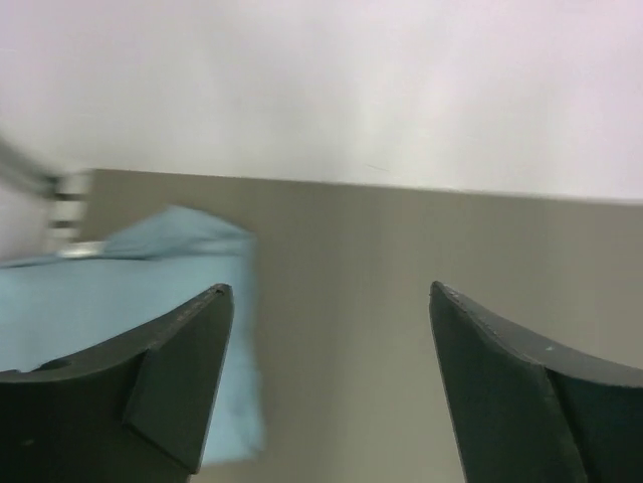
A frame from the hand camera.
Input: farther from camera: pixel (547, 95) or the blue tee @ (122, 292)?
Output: Farther: the blue tee @ (122, 292)
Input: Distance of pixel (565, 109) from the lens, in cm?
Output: That's 26.7 cm.
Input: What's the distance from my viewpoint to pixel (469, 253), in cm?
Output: Roughly 38.3 cm.
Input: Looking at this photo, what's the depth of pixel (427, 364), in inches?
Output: The camera is 14.0 in from pixel (427, 364).
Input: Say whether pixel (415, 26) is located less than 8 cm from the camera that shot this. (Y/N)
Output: N
